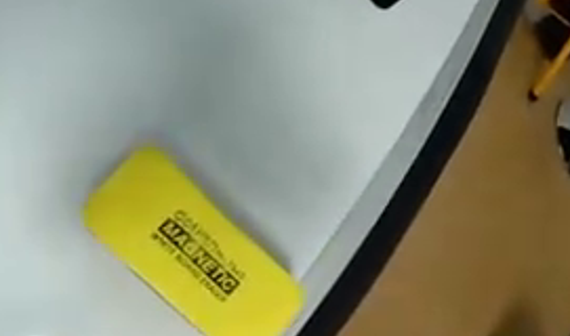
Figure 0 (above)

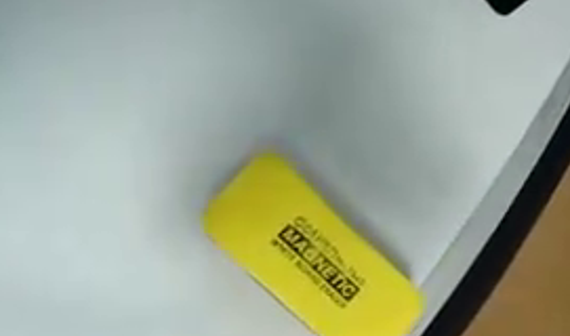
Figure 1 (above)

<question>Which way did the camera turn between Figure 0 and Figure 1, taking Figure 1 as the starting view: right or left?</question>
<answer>Right.</answer>
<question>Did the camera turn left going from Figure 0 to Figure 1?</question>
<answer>Yes.</answer>
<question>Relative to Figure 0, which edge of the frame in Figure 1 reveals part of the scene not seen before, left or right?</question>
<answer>Left.</answer>
